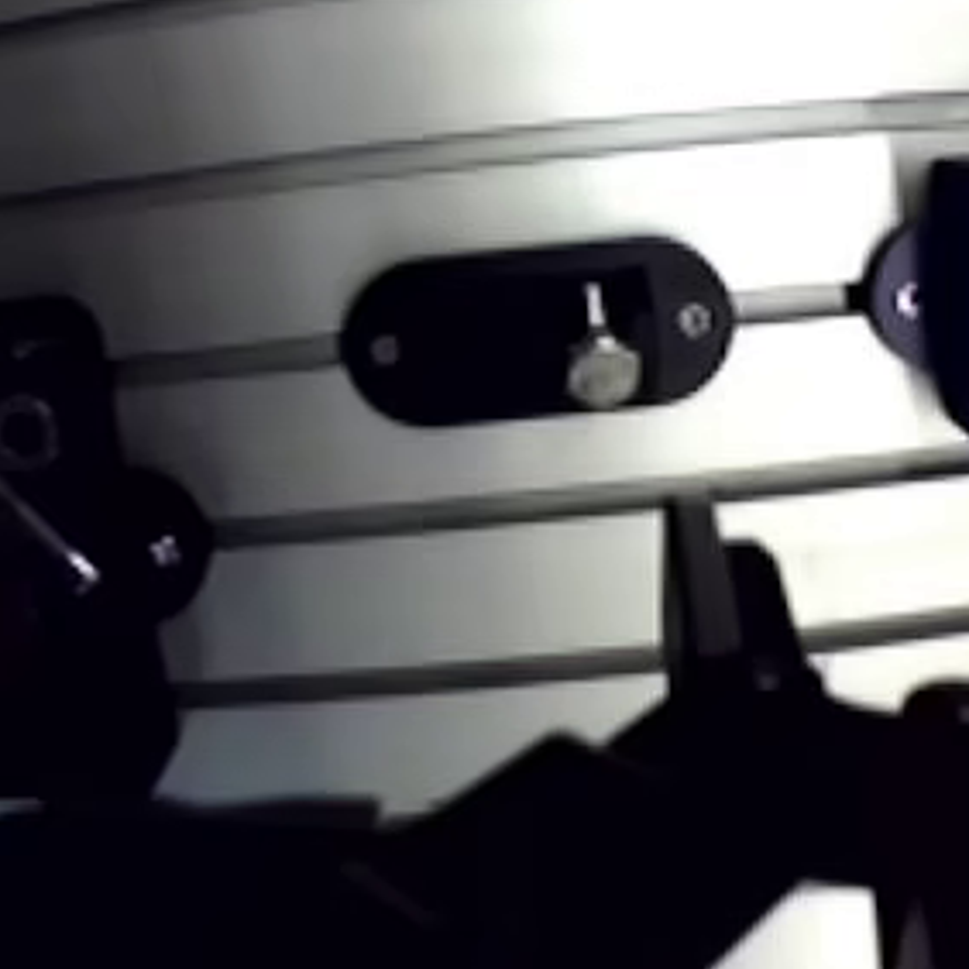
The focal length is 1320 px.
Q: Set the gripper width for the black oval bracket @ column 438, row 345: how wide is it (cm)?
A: 4.2 centimetres
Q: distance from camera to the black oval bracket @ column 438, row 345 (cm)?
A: 34.4 centimetres
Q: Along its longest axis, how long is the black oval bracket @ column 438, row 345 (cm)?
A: 10.4 centimetres
